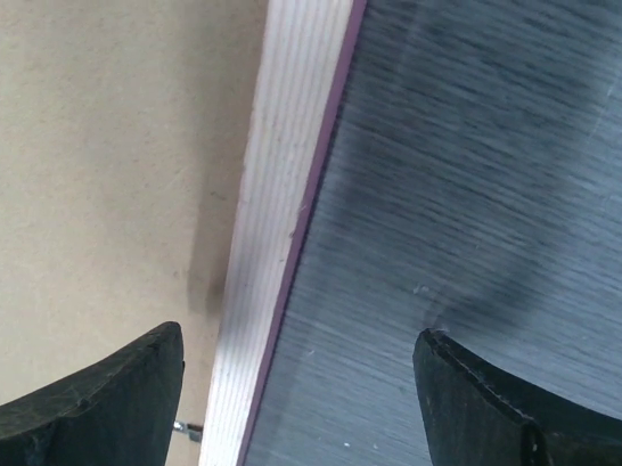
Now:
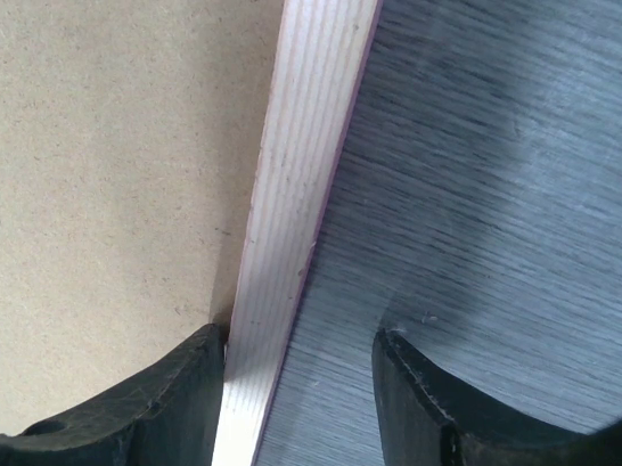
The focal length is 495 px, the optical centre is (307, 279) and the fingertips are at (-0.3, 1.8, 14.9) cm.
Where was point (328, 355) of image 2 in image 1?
[322, 324]
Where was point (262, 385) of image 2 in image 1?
[255, 351]
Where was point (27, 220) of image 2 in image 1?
[34, 182]
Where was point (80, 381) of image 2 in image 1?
[84, 345]
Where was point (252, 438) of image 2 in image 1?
[248, 402]
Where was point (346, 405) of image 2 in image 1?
[340, 375]
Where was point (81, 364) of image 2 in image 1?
[84, 327]
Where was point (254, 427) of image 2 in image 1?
[250, 392]
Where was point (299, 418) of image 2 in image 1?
[294, 388]
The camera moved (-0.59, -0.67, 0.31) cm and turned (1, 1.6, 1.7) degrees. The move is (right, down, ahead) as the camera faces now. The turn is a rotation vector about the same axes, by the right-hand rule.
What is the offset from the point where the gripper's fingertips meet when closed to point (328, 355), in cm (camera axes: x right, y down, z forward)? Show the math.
Match in image 1: (322, 324)
Lens distortion: small
Corrected for the turn = (322, 324) rotated by (-1, -1.6, -1.7) degrees = (310, 332)
Disparity in y = 332 - 355 = -23 px
Pixels from centre = 332 - 279 = 53 px
Depth = (focal length * move down - pixels from centre * move ahead) / disparity = (495 * (-0.67) - 53 * 0.31) / (-23) = (-331.65 - 16.43) / (-23) = -348.08 / (-23) = 15.1 cm
Right of the camera = (x - centre x) * depth / focal length = (328 - 307) * 15.1 / 495 = 0.6 cm
Down from the camera = (y - centre y) * depth / focal length = (355 - 279) * 15.1 / 495 = 2.3 cm
From the fingertips = (right, down, depth) - fingertips = (0.6, 2.3, 15.1) - (-0.3, 1.8, 14.9) = (0.9, 0.5, 0.2) cm
Between the fingers? yes
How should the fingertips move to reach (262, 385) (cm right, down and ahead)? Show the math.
Match in image 1: (255, 351)
Lens distortion: small
Corrected for the turn = (255, 351) rotated by (-1, -1.6, -1.7) degrees = (243, 362)
Disparity in y = 362 - 385 = -23 px
Pixels from centre = 362 - 279 = 83 px
Depth = (focal length * move down - pixels from centre * move ahead) / disparity = (495 * (-0.67) - 83 * 0.31) / (-23) = (-331.65 - 25.73) / (-23) = -357.38 / (-23) = 15.5 cm
Right of the camera = (x - centre x) * depth / focal length = (262 - 307) * 15.5 / 495 = -1.4 cm
Down from the camera = (y - centre y) * depth / focal length = (385 - 279) * 15.5 / 495 = 3.3 cm
From the fingertips = (right, down, depth) - fingertips = (-1.4, 3.3, 15.5) - (-0.3, 1.8, 14.9) = (-1.1, 1.5, 0.6) cm
Between the fingers? maybe
